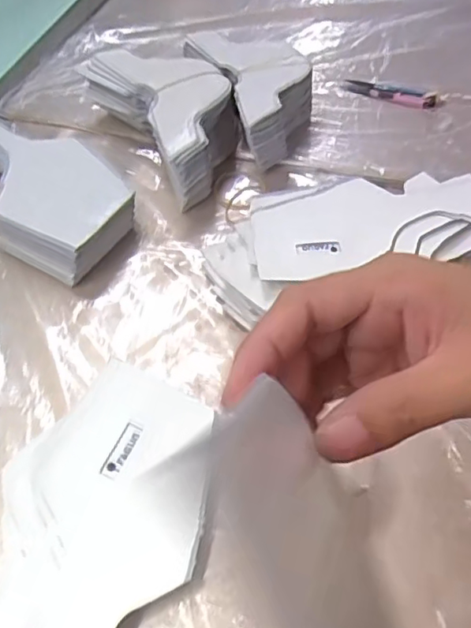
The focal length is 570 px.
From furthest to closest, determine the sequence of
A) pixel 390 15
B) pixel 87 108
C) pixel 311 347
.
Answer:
pixel 390 15
pixel 87 108
pixel 311 347

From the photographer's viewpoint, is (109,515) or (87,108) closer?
(109,515)

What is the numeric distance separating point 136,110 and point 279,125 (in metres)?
0.14

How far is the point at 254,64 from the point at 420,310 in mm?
435

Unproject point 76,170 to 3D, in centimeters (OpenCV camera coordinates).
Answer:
(-13.6, -12.4, 48.8)

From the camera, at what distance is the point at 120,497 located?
35.7cm

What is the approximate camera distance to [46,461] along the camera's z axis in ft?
1.24

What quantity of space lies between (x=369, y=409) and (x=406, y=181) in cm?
36.9

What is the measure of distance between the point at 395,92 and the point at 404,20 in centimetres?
16.4

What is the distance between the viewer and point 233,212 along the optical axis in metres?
0.51

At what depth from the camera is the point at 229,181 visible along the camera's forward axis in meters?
0.53

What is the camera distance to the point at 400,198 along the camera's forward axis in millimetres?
478

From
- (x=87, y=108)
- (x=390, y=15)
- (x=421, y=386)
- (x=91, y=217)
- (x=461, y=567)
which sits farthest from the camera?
(x=390, y=15)

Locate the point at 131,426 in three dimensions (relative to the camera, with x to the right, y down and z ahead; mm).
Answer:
(-67, 72, 380)

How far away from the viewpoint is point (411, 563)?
0.34 m

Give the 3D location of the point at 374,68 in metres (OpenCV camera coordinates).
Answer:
(0.156, -0.275, 0.615)

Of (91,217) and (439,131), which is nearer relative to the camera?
(91,217)

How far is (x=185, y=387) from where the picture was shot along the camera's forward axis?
1.346 ft

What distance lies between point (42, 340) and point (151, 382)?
3.90 inches

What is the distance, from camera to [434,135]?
0.54 meters

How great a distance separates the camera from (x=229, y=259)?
0.44 m

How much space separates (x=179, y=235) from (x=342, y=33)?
374 mm
